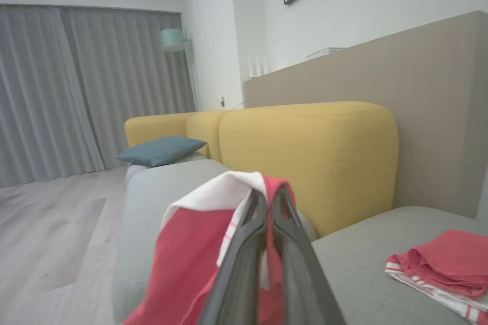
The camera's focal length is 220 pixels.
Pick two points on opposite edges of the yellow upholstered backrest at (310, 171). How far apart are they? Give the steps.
Physical span ≈ 43.6 cm
Edge pixels: (306, 104), (314, 226)
Apparent span = √((314 − 306)² + (226 − 104)²) = 122 px
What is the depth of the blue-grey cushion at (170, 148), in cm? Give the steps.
Physical span ≈ 53.6 cm
Edge pixels: (126, 162), (200, 140)
Apparent span = √((200 − 126)² + (162 − 140)²) = 77 px
Distance = focal length × physical span ÷ apparent span = 220 × 53.6 ÷ 77 = 153.1 cm
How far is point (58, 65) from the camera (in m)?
2.611
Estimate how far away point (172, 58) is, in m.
3.225
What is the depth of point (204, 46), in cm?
246.4
